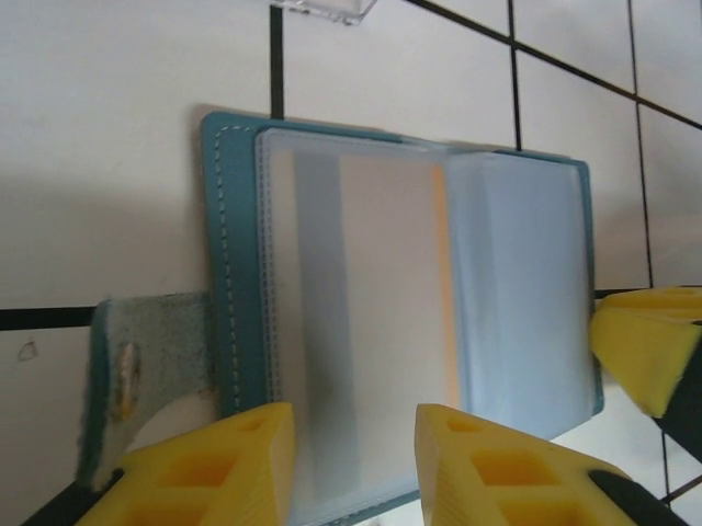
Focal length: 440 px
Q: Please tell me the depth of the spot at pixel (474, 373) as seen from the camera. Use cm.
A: 13.2 cm
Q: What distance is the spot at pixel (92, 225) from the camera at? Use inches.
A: 3.5 in
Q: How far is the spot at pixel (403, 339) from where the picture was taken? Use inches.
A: 4.7 in
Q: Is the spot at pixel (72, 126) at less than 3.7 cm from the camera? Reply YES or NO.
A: NO
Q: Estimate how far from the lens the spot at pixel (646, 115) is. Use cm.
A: 22.6 cm
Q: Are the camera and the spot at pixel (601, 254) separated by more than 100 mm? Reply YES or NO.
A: YES
